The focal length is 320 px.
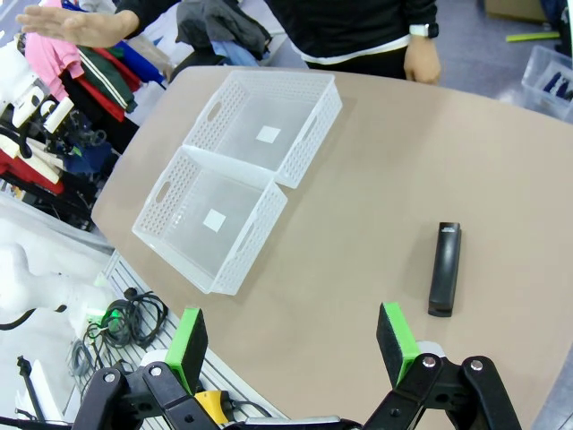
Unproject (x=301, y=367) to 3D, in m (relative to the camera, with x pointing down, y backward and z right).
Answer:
(0.212, -0.439, 0.021)

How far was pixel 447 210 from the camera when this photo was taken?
16.71 inches

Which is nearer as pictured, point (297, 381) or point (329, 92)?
point (297, 381)

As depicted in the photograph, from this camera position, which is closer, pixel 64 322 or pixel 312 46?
pixel 312 46

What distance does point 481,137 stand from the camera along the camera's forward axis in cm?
43.4

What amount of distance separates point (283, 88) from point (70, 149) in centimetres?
51.2

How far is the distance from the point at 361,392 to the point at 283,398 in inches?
4.68

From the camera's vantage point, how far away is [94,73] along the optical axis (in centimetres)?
140.2

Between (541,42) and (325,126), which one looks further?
(541,42)

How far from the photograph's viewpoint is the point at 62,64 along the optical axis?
49.09 inches

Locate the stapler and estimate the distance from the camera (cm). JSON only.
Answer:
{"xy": [445, 267], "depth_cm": 36.2}

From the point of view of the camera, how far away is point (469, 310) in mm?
361

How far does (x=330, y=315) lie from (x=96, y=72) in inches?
67.25

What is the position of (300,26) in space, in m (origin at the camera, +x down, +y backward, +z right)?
(-0.443, -0.647, 0.031)

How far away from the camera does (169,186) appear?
2.222 feet

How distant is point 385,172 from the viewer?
495 mm

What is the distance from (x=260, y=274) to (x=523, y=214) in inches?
16.50

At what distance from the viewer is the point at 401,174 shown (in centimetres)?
48.0
